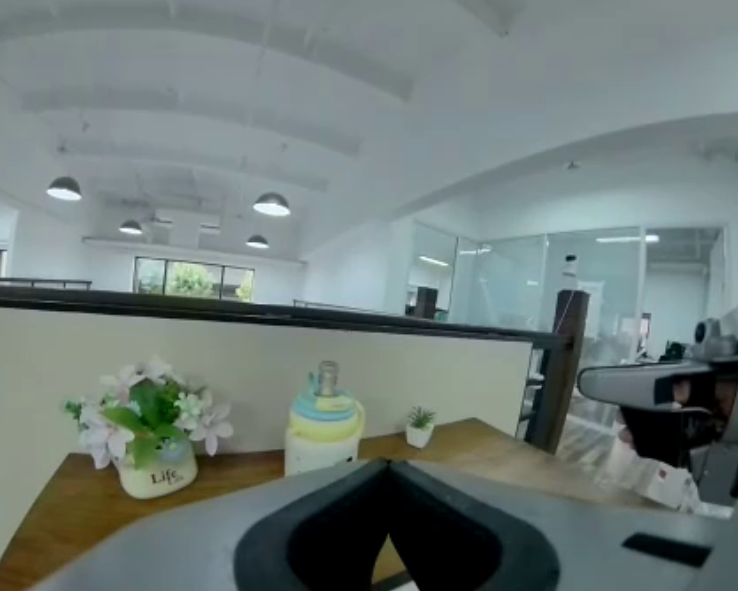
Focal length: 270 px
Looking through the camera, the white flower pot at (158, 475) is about 272 mm away.
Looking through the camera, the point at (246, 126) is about 3227 mm away.
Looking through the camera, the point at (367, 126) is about 3361 mm away.
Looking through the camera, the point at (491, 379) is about 764 mm away.
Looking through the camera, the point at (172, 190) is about 4329 mm away.
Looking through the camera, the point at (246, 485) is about 343 mm away.
